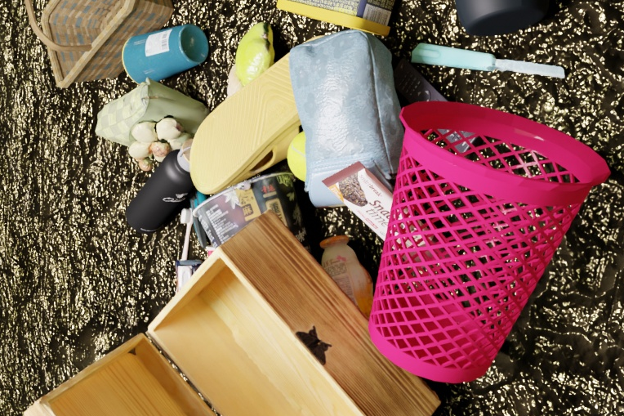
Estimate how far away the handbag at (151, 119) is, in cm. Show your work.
Opposite edges: (122, 96), (185, 146)
Actual size parallel to the image plane ~ 12.1 cm
Size in pixels = sqrt((185 - 122)**2 + (146 - 96)**2) = 80 px
Focal length ~ 750 px
Distance = focal length * actual size / size in pixels = 750 * 12.1 / 80 = 113.4 cm
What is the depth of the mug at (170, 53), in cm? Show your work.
Opposite edges: (122, 64), (208, 43)
Actual size parallel to the image plane ~ 13.2 cm
Size in pixels = sqrt((208 - 122)**2 + (64 - 43)**2) = 89 px
Distance = focal length * actual size / size in pixels = 750 * 13.2 / 89 = 111.2 cm
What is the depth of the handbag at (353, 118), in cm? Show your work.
Opposite edges: (317, 38), (341, 205)
Actual size parallel to the image plane ~ 18.7 cm
Size in pixels = sqrt((341 - 317)**2 + (205 - 38)**2) = 169 px
Distance = focal length * actual size / size in pixels = 750 * 18.7 / 169 = 83.0 cm
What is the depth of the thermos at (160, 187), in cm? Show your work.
Opposite edges: (191, 140), (129, 224)
Actual size parallel to the image plane ~ 15.4 cm
Size in pixels = sqrt((191 - 129)**2 + (224 - 140)**2) = 104 px
Distance = focal length * actual size / size in pixels = 750 * 15.4 / 104 = 111.1 cm
